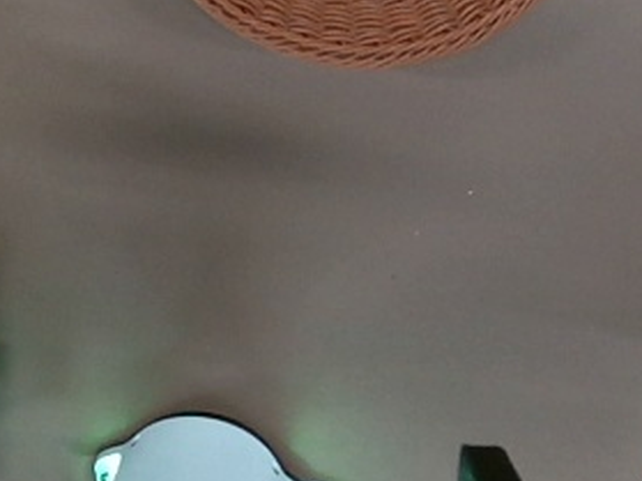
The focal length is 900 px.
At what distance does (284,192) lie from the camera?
2.163ft

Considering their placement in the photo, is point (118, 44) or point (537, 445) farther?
point (537, 445)

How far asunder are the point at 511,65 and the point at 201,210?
248 mm

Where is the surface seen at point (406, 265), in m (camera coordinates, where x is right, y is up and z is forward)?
(0.063, -0.018, 0.682)

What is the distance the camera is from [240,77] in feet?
2.022

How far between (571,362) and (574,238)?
4.36 inches

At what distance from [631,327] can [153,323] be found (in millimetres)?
372

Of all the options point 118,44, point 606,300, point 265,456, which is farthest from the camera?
point 265,456

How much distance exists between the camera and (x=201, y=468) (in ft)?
2.333

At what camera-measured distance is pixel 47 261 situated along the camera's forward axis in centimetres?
70.4

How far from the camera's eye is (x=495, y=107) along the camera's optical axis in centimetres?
61.5

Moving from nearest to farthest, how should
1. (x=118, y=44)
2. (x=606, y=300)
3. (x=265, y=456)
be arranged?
1. (x=118, y=44)
2. (x=606, y=300)
3. (x=265, y=456)

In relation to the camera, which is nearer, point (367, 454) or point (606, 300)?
point (606, 300)

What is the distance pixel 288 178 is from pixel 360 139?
0.199 ft

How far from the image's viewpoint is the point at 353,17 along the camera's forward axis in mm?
559

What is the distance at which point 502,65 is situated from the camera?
0.600 metres

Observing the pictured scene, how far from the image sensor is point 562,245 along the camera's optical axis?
26.18 inches

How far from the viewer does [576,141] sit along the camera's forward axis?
624 millimetres

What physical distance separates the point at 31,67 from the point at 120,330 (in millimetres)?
229

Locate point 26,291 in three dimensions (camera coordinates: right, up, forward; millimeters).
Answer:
(-241, -41, 720)

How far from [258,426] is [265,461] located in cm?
3.7

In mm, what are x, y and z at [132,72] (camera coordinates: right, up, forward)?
(-134, 119, 621)

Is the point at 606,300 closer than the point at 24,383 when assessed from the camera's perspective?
Yes
